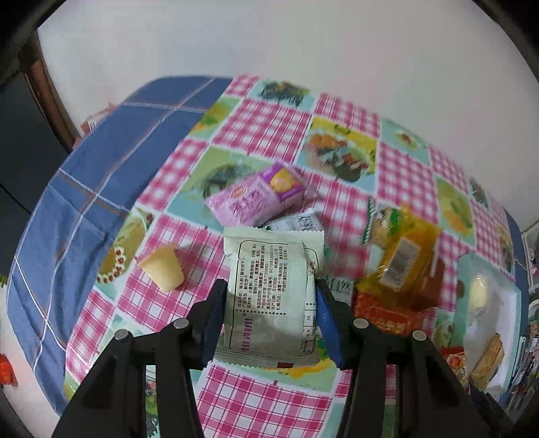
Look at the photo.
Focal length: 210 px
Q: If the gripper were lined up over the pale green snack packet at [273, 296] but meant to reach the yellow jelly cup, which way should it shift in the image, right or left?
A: Left
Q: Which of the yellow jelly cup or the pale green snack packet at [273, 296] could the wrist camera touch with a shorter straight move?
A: The pale green snack packet
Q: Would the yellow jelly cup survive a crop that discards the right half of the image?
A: Yes
